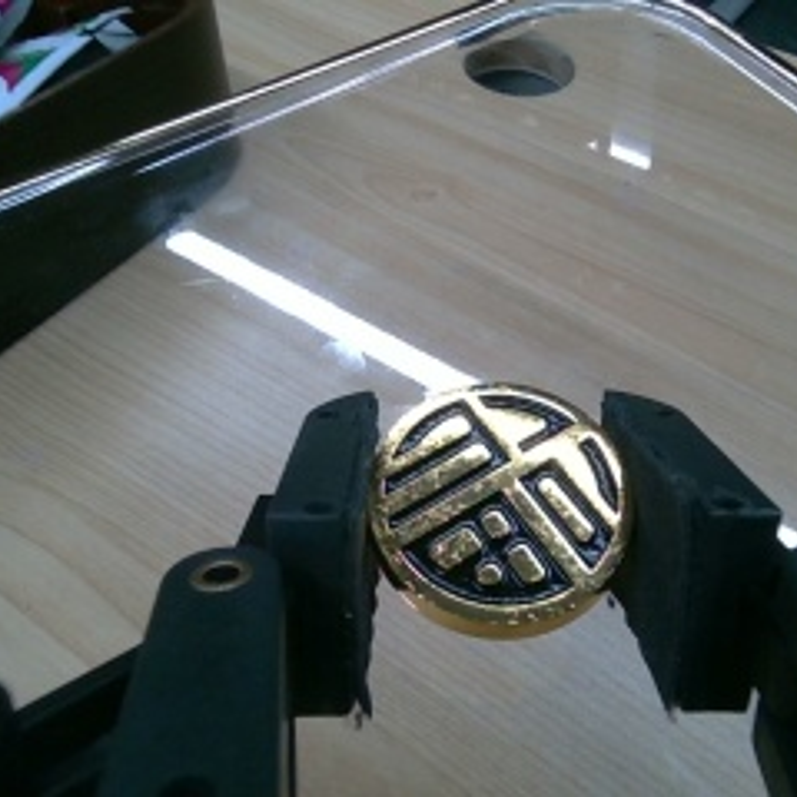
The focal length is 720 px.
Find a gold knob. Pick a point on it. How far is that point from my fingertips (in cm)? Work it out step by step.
Where the fingertips would meet: pixel (484, 440), depth ≈ 11.2 cm
Gold knob: pixel (499, 503), depth ≈ 8.7 cm
Forward = object depth − fingertip depth = 8.7 − 11.2 = -2.5 cm
Right of the fingertips ≈ 0.0 cm
Down from the fingertips ≈ 0.6 cm
Distance = √(forward² + right² + down²) = √((-2.5)² + 0.0² + 0.6²) = 2.6 cm
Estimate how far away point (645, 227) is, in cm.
25.9
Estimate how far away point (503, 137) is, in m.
0.29
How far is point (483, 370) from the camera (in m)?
0.22
